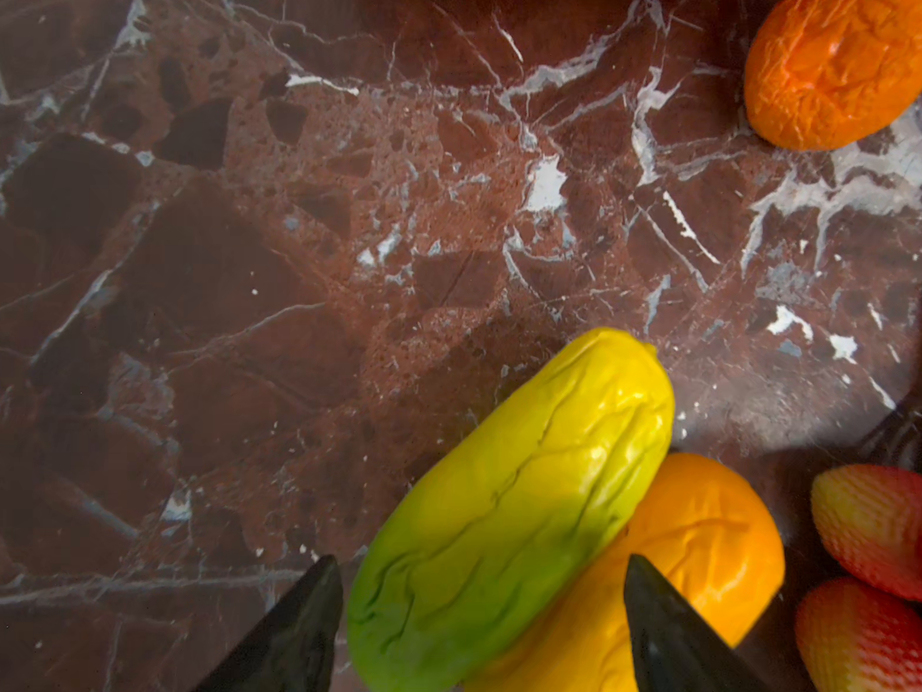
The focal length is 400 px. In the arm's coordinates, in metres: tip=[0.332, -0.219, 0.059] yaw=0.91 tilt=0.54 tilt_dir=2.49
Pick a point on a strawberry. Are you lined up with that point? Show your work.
Strawberry: at (875, 506)
Going straight down, the gripper lands at: (479, 566)
Offset right in the picture ~ 0.118 m
Offset up in the picture ~ 0.009 m
Picture right, in the arm's axes = (cos(yaw), sin(yaw)) = (cos(0.91), sin(0.91)) = (0.614, 0.790)
Picture up, in the arm's axes = (-sin(yaw), cos(yaw)) = (-0.790, 0.614)
Move = offset right * picture right + offset up * picture up = 0.118 * (0.614, 0.790) + 0.009 * (-0.790, 0.614) = (0.065, 0.099) m
Target = tip + move = (0.332, -0.219) + (0.065, 0.099) = (0.397, -0.120) m
Length of the move = sqrt(0.065**2 + 0.099**2) = 0.118 m
Lined up (within 0.02 m)? 0.118 >= 0.02, so no
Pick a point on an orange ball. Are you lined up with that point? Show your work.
Orange ball: at (844, 60)
Going straight down, the gripper lands at: (479, 566)
Offset right in the picture ~ 0.106 m
Offset up in the picture ~ 0.131 m
Picture right, in the arm's axes = (cos(yaw), sin(yaw)) = (cos(0.91), sin(0.91)) = (0.614, 0.790)
Picture up, in the arm's axes = (-sin(yaw), cos(yaw)) = (-0.790, 0.614)
Move = offset right * picture right + offset up * picture up = 0.106 * (0.614, 0.790) + 0.131 * (-0.790, 0.614) = (-0.038, 0.164) m
Target = tip + move = (0.332, -0.219) + (-0.038, 0.164) = (0.294, -0.055) m
Length of the move = sqrt((-0.038)**2 + 0.164**2) = 0.168 m
Lined up (within 0.02 m)? 0.168 >= 0.02, so no
